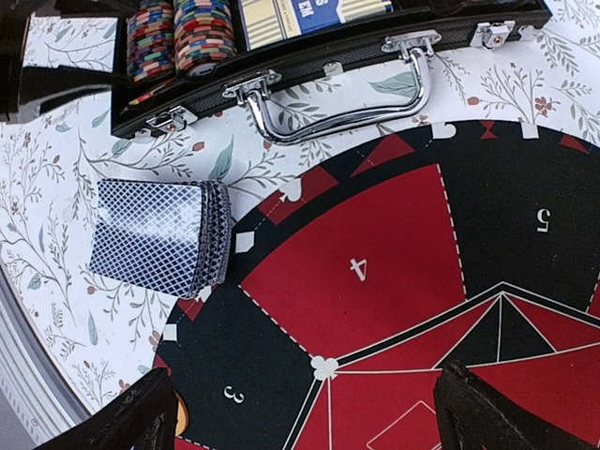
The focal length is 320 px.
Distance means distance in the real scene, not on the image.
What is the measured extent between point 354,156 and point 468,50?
4.22 inches

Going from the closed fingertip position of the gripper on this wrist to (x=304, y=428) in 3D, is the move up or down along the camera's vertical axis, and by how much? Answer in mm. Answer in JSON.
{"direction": "down", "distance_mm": 76}

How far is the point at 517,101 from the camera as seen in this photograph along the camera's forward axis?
15.8cm

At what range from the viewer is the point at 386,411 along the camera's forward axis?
0.530 feet

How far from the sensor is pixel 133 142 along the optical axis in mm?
215

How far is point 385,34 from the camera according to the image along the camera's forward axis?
14.7 centimetres

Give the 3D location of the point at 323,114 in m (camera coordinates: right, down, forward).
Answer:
(0.014, -0.065, 0.184)

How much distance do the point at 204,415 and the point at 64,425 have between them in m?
0.201

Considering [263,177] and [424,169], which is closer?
[424,169]

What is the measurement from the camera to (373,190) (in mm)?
173

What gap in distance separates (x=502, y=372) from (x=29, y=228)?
41.4 cm

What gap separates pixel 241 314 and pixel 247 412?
68 millimetres

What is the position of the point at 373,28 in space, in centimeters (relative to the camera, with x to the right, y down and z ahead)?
(3.9, -10.4, 14.7)

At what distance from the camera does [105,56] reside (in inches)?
9.23

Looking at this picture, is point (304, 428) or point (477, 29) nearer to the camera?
point (477, 29)

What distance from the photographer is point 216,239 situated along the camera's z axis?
0.577 feet

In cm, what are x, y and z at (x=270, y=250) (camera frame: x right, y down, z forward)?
(-1.8, 1.6, 18.3)

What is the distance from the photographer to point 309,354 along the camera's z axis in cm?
17.4

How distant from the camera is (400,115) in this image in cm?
16.9

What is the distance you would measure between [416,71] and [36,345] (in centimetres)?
40.6

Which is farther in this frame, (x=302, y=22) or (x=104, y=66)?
(x=104, y=66)

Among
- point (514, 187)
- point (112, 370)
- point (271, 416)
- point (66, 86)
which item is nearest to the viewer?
point (66, 86)

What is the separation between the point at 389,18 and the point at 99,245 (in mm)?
217

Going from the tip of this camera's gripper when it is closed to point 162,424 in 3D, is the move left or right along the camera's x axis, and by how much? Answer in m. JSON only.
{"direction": "left", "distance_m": 0.046}

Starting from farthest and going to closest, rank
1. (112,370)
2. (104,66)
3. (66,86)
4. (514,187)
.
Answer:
(104,66) > (112,370) > (514,187) > (66,86)

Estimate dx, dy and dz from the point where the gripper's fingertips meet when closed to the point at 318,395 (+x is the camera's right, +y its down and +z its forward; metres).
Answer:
(0.009, 0.050, 0.078)

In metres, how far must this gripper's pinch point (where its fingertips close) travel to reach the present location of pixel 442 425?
0.049
